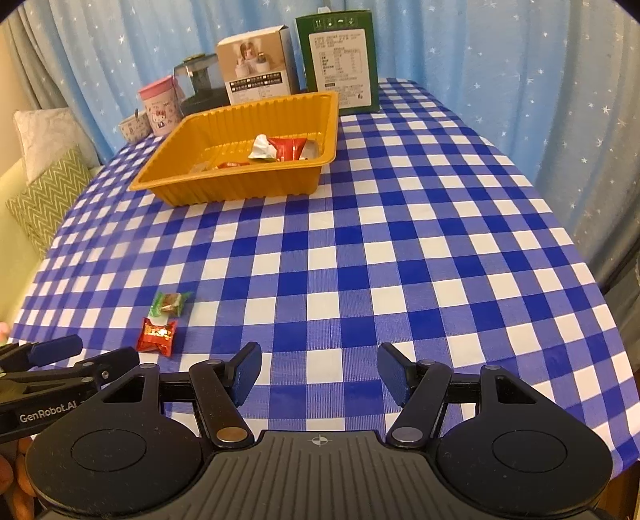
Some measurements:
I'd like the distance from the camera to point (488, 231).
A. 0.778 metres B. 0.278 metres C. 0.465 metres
B.
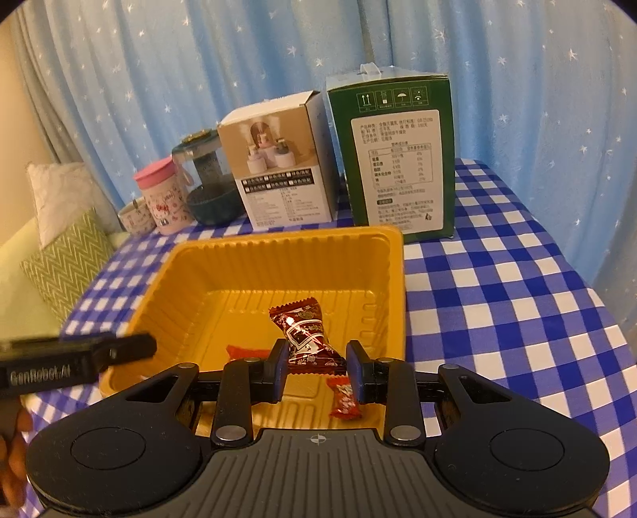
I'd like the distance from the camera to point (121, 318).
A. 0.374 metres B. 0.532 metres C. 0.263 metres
A.
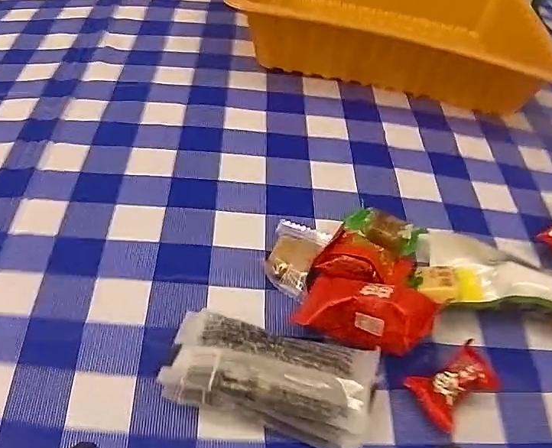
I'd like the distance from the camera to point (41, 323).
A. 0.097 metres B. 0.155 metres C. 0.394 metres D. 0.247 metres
D.
